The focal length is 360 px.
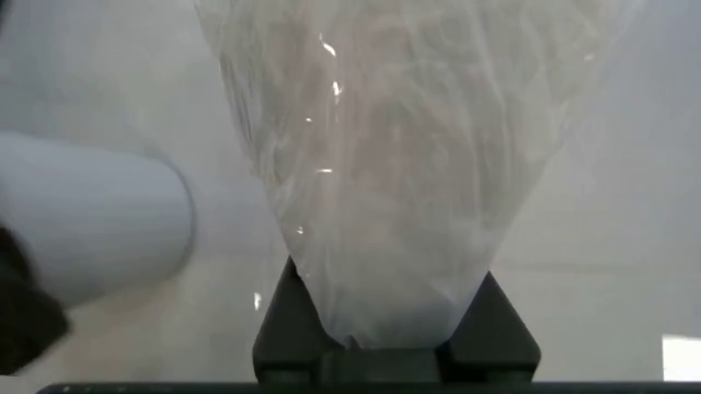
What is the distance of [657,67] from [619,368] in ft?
0.915

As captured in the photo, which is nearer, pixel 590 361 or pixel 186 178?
pixel 590 361

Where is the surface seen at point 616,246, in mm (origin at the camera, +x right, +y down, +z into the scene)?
(250, 48, 328)

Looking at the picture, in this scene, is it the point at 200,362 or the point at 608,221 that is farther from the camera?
the point at 200,362

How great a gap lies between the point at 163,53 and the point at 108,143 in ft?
0.516

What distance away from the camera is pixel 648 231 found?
1.051 feet

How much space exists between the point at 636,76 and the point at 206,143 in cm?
47.2

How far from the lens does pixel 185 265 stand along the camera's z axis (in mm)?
471

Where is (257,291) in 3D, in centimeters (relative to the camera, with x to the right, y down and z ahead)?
(-11.2, 11.9, 43.8)

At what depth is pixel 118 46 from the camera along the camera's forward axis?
1.658 ft

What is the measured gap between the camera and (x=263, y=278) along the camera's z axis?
1.427 ft

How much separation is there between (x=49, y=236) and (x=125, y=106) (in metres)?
0.227

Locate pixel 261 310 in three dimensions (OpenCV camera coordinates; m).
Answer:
(-0.110, 0.144, 0.444)

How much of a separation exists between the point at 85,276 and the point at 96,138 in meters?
0.234

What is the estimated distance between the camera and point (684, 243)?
313 mm

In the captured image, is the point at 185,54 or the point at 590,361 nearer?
the point at 590,361

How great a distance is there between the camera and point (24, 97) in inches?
22.76

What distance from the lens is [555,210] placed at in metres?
0.343

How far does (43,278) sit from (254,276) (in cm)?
21.3

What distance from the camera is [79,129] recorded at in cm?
53.5

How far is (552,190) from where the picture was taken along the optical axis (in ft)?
1.129
